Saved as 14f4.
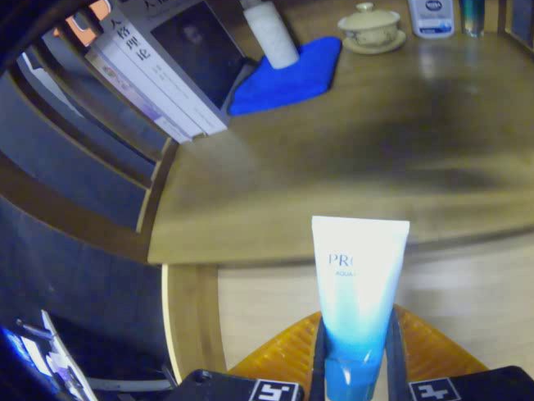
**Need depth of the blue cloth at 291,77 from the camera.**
282 mm

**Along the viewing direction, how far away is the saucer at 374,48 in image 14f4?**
259 mm

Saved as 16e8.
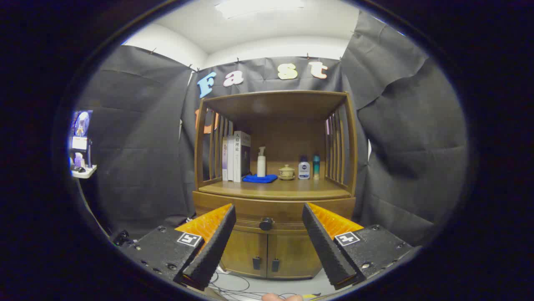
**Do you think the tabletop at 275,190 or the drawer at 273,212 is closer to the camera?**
the drawer

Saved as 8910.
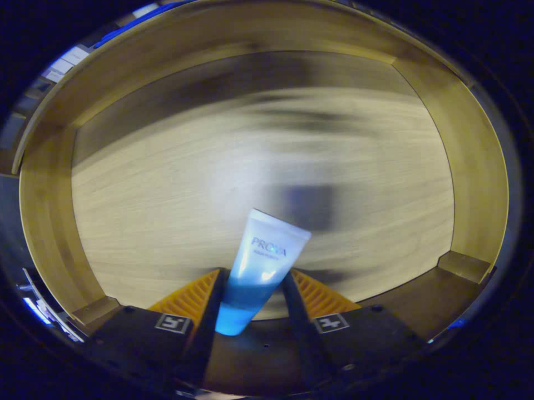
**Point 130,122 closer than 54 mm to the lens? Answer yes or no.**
no

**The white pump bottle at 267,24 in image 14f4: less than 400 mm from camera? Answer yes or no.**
yes

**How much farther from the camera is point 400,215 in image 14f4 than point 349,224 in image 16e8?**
83 mm

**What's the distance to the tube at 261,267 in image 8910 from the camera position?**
123 mm

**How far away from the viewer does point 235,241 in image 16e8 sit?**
356 mm

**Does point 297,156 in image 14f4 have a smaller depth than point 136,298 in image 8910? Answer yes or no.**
no

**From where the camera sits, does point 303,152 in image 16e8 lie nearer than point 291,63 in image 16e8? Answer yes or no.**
yes

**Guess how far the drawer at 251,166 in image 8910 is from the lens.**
132 mm

